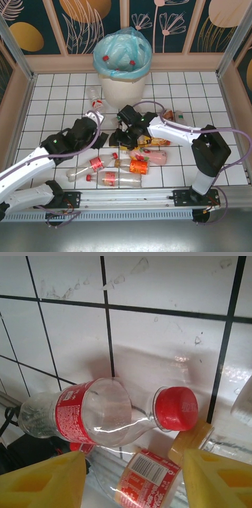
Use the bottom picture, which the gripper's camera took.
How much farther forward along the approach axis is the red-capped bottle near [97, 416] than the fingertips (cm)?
7.4 centimeters
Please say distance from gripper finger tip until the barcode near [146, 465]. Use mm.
117 millimeters
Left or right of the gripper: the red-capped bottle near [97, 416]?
left
